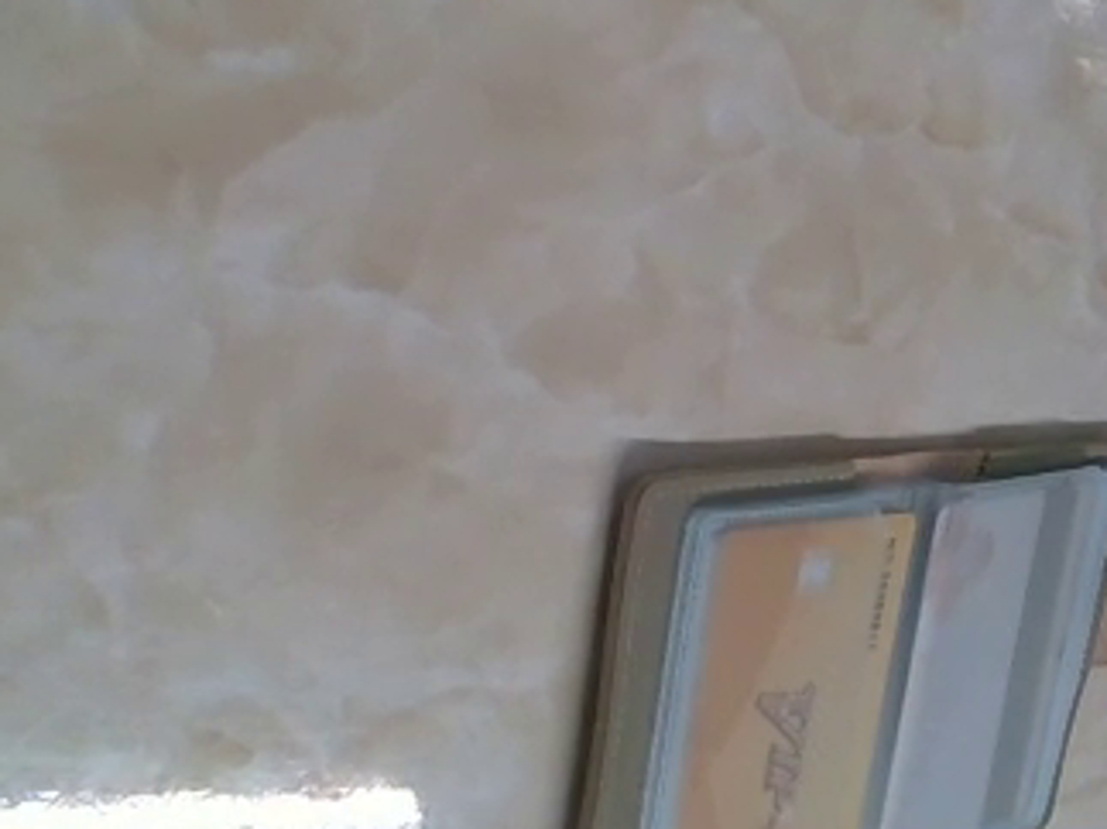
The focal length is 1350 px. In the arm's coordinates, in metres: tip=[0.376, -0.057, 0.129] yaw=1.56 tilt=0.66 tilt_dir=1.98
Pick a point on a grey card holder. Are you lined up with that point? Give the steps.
Grey card holder: at (868, 700)
Where the gripper would land if it went straight down: (52, 391)
Gap right in the image ≈ 0.159 m
Gap up in the image ≈ -0.091 m
Image right, in the arm's axes = (cos(yaw), sin(yaw)) = (cos(1.56), sin(1.56)) = (0.011, 1.000)
Image up, in the arm's axes = (-sin(yaw), cos(yaw)) = (-1.000, 0.011)
Move = gap right × image right + gap up × image up = 0.159 × (0.011, 1.000) + (-0.091) × (-1.000, 0.011) = (0.093, 0.158) m
New position = tip + move = (0.376, -0.057) + (0.093, 0.158) = (0.469, 0.101) m
Length of the move = √(0.093² + 0.158²) = 0.183 m
Lined up (within 0.02 m)? 0.183 ≥ 0.02, so no
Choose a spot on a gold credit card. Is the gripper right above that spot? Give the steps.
Gold credit card: at (783, 734)
Where the gripper would land if it went straight down: (52, 391)
Gap right in the image ≈ 0.135 m
Gap up in the image ≈ -0.092 m
Image right, in the arm's axes = (cos(yaw), sin(yaw)) = (cos(1.56), sin(1.56)) = (0.011, 1.000)
Image up, in the arm's axes = (-sin(yaw), cos(yaw)) = (-1.000, 0.011)
Move = gap right × image right + gap up × image up = 0.135 × (0.011, 1.000) + (-0.092) × (-1.000, 0.011) = (0.093, 0.134) m
New position = tip + move = (0.376, -0.057) + (0.093, 0.134) = (0.469, 0.077) m
Length of the move = √(0.093² + 0.134²) = 0.163 m
Lined up (within 0.02 m)? 0.163 ≥ 0.02, so no
